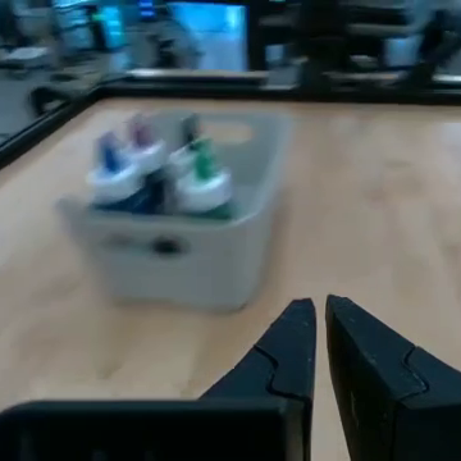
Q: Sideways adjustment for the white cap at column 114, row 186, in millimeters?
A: Roughly 112 mm to the left.
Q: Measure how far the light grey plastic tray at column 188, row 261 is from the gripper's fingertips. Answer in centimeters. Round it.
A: Around 17 cm to the light grey plastic tray at column 188, row 261.
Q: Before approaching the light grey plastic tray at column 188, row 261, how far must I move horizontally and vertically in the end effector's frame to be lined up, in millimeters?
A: The alignment correction needed for the light grey plastic tray at column 188, row 261 in the gripper's own frame is 68 mm to the left and 51 mm down.
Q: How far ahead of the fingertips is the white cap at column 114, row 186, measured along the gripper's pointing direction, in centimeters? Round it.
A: About 15 cm.
